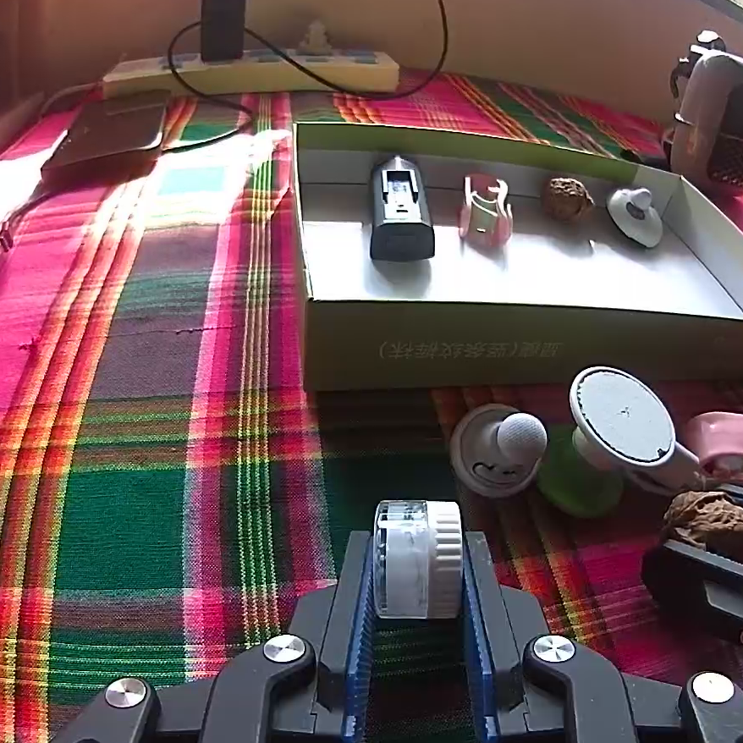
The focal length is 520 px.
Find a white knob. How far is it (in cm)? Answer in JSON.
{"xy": [635, 214], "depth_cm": 26.0}
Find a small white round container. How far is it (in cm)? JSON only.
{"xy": [420, 558], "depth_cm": 10.5}
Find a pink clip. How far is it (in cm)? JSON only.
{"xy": [483, 210], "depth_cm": 22.8}
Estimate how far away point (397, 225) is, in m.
0.198
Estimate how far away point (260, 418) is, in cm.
15.2
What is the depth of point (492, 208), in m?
0.236
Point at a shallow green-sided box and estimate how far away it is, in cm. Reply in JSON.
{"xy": [551, 345], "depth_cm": 16.4}
